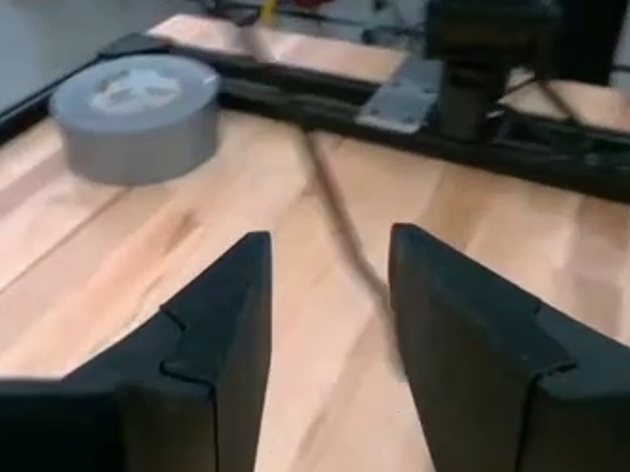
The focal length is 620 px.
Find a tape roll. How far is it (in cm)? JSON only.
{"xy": [136, 117], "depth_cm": 47.8}
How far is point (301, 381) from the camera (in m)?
0.331
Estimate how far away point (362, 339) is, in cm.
35.3
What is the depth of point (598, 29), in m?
0.803
